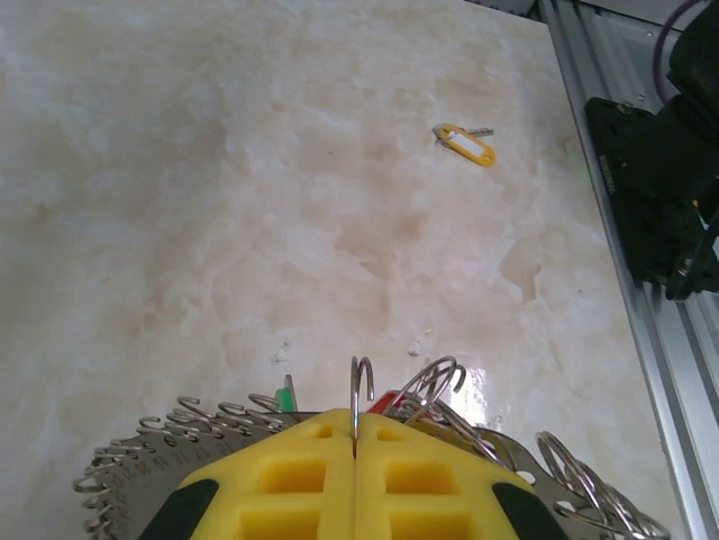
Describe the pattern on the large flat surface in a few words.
Cream and beige marbling
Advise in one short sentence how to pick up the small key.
Grip it by its attached tag and lift it gently off the surface.
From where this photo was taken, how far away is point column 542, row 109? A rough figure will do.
0.40 m
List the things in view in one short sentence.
A key with a yellow tag, a marbled surface, a yellow gripper, metal rings on a curved holder, a metal rail and some black equipment are in view.
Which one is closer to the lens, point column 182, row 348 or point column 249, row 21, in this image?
point column 182, row 348
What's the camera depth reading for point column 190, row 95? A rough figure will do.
0.31 m
